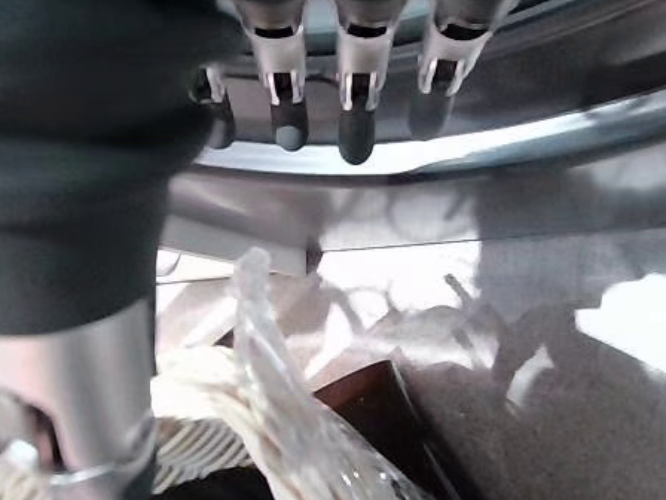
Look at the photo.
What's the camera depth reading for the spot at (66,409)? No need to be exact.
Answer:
7 cm
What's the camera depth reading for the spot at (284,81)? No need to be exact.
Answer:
16 cm
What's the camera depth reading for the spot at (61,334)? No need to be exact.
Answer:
6 cm
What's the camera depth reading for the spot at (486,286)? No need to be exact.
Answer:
58 cm
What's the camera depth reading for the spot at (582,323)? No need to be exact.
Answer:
52 cm
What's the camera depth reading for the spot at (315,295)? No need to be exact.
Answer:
74 cm
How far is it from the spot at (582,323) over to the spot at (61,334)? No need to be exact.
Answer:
55 cm
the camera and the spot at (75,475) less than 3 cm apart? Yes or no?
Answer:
no
